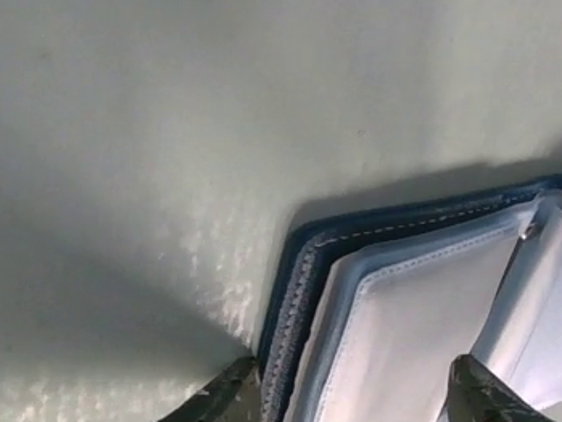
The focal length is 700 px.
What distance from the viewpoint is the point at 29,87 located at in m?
0.089

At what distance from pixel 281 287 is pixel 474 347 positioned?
0.078 metres

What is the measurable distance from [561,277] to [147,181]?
12.5 centimetres

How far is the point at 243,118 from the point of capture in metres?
0.110

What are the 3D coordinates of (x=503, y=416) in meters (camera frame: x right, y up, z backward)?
(0.033, -0.030, -0.098)

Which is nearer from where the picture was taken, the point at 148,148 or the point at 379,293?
the point at 148,148

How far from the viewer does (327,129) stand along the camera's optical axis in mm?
122

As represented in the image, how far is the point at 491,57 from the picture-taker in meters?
0.136

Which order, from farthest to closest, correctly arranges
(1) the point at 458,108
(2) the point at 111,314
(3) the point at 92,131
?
(1) the point at 458,108
(2) the point at 111,314
(3) the point at 92,131

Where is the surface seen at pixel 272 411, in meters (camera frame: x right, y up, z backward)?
(-0.002, -0.046, -0.156)

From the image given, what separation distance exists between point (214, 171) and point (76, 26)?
0.032 metres

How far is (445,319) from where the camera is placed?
16.5cm

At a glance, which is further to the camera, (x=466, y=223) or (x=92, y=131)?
(x=466, y=223)

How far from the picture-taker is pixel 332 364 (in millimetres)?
145

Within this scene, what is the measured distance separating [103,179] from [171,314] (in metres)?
0.034

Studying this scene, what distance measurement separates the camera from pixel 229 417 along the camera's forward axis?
11.2cm

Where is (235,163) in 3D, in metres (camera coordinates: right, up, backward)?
(-0.007, 0.007, -0.115)

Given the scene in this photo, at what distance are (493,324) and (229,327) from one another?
0.084 metres

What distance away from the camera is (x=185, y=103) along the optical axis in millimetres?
103

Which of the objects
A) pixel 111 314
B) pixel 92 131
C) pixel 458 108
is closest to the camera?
pixel 92 131

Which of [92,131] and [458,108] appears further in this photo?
[458,108]

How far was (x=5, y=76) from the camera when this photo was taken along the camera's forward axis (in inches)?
3.41

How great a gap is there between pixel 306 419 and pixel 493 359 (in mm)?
65
